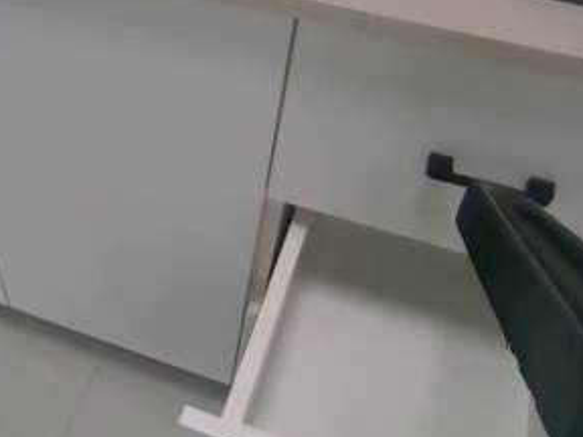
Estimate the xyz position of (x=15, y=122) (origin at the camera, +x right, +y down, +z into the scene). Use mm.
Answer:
(-288, -102, 669)

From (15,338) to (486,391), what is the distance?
2.326 feet

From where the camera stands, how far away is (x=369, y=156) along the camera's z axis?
0.597m

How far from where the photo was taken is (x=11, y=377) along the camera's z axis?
100.0 centimetres

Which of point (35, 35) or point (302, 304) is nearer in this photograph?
point (35, 35)

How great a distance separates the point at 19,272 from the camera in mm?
889

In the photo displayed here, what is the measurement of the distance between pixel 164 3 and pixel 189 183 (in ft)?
0.662

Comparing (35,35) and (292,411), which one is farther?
(292,411)

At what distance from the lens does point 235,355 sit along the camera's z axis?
0.900m

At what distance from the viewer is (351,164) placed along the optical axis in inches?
23.89

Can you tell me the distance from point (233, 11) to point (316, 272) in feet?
1.241

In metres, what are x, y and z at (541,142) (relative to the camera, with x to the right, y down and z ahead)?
(0.182, -0.057, 0.547)

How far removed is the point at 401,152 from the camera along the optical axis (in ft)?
1.917

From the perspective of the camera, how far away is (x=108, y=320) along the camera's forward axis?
3.041 feet

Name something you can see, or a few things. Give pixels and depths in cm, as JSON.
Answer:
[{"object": "open drawer", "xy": [395, 401], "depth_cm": 73.2}]

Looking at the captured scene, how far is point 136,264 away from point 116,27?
0.335 m

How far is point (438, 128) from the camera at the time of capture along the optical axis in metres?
0.558

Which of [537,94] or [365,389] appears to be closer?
[537,94]
